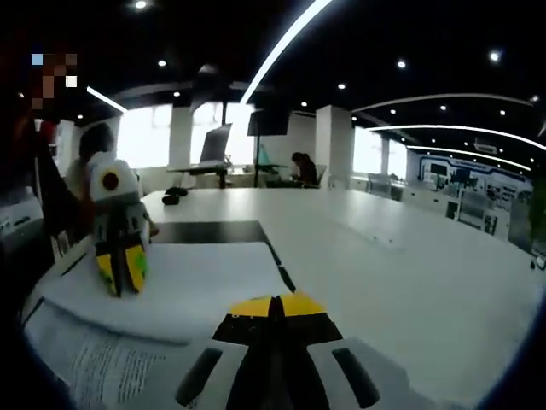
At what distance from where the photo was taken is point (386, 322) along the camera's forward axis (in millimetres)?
117

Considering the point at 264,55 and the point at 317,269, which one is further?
the point at 264,55

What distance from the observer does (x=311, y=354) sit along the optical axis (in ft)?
0.154

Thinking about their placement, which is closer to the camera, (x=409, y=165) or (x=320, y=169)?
(x=320, y=169)

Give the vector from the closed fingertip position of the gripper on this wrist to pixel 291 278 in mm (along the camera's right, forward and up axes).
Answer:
(6, 66, -23)

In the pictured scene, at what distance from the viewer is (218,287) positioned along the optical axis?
0.551 ft

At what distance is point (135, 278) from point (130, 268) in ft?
0.037

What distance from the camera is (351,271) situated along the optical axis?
20.9 centimetres

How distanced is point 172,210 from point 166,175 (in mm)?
4117

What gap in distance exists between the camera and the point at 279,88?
11.796ft

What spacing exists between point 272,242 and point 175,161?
15.409 feet

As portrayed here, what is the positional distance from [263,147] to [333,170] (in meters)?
2.781

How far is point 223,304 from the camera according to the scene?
0.473 feet

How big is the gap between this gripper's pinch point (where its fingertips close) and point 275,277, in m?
0.071

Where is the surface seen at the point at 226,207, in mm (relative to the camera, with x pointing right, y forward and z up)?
(-142, 504, 7)

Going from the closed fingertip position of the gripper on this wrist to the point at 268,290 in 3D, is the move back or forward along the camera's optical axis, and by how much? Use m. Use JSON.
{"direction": "forward", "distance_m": 0.043}

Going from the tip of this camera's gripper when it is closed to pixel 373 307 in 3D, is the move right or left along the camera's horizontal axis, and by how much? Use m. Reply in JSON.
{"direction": "right", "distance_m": 0.084}

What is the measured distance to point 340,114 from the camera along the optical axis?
13.258 ft

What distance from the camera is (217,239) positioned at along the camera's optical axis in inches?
11.33

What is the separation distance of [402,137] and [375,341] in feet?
23.749

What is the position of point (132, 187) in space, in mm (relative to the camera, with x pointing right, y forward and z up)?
(-190, 182, 29)

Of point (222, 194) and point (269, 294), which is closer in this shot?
point (269, 294)

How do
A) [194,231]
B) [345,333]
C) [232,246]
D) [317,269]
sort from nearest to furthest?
[345,333]
[317,269]
[232,246]
[194,231]

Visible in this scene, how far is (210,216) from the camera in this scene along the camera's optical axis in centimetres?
40.7

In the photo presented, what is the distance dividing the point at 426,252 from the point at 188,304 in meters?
0.382

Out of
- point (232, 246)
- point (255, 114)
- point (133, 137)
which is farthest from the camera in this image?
point (133, 137)

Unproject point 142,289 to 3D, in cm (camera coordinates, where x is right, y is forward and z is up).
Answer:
(-14.0, 13.6, -8.4)
